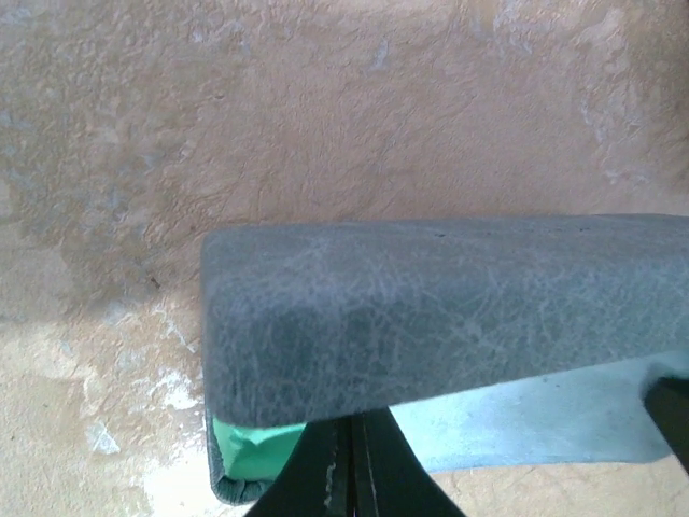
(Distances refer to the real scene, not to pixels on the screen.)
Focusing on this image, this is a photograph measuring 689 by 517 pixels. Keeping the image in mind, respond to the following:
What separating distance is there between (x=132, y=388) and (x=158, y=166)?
66 mm

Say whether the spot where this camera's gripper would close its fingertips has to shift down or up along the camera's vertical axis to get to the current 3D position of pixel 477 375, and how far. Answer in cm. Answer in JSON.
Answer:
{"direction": "up", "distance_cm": 1.7}

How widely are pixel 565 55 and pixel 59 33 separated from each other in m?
0.164

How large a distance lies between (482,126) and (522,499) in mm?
158

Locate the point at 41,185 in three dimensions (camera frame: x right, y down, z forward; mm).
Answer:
(-81, -20, 110)

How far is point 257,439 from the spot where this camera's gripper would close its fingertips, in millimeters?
56

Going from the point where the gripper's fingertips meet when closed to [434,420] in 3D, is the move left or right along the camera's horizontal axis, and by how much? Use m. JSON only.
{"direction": "right", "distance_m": 0.024}

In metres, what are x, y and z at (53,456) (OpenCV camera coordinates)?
(-0.085, 0.057, 0.121)

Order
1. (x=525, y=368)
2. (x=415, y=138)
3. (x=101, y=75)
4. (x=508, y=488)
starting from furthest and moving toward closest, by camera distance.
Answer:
1. (x=508, y=488)
2. (x=415, y=138)
3. (x=101, y=75)
4. (x=525, y=368)

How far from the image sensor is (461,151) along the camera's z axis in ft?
0.484

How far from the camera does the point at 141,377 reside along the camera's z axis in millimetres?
125

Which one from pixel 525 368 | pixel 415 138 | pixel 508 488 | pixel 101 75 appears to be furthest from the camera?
pixel 508 488

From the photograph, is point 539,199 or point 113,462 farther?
point 539,199

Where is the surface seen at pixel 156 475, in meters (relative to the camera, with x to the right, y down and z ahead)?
(-0.060, 0.068, 0.131)

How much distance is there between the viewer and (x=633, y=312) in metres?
0.067

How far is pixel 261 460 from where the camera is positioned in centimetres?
13.2

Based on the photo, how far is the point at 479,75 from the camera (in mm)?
145

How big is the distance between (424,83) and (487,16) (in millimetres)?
33

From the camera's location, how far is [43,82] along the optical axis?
107 mm

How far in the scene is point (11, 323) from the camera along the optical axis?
112 millimetres

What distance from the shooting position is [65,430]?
121 mm

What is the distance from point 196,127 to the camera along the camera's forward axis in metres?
0.120

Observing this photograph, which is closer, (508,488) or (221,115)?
(221,115)

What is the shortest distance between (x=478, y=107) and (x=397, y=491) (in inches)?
5.17

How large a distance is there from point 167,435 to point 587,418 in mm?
133

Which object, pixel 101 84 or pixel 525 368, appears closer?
pixel 525 368

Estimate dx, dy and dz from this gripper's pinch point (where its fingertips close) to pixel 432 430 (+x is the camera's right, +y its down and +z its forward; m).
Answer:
(0.024, 0.016, 0.027)
